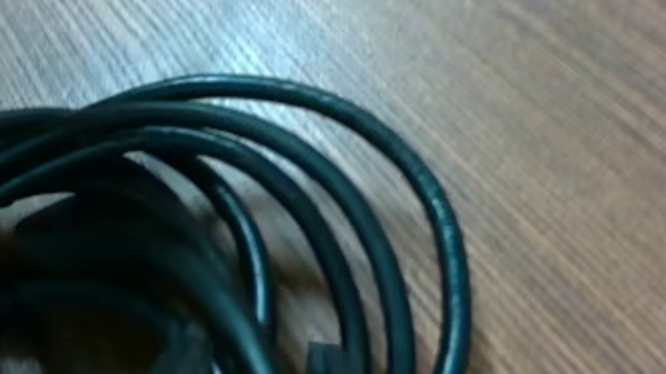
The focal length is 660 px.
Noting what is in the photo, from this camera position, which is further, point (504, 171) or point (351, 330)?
point (504, 171)

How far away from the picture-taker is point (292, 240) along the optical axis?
154 millimetres

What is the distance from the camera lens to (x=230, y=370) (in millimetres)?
117

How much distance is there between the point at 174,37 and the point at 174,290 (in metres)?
0.085

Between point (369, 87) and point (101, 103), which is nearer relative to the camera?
point (101, 103)

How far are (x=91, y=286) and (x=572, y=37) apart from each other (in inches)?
5.52

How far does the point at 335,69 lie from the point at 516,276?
7.1cm

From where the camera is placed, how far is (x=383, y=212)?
15.8 cm

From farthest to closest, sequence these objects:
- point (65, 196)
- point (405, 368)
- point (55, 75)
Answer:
point (55, 75)
point (65, 196)
point (405, 368)

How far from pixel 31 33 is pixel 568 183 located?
0.514ft

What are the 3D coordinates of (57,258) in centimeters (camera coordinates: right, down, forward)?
(-5.9, 1.5, 13.6)

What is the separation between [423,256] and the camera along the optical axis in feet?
0.501

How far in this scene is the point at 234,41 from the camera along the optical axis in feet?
0.606

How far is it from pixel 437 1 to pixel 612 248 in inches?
3.28

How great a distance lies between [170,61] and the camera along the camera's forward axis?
18.1 cm

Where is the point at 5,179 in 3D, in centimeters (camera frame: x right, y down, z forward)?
(-6.9, -0.1, 13.2)

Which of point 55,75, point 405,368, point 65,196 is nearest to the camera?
point 405,368

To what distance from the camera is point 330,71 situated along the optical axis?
0.586 ft

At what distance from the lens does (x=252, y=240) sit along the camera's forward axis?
14.3cm

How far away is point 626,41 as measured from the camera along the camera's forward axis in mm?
181

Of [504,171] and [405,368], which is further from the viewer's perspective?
[504,171]

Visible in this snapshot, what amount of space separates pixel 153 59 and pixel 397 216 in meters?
0.083

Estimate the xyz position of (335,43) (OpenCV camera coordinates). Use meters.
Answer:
(0.000, -0.041, 0.183)
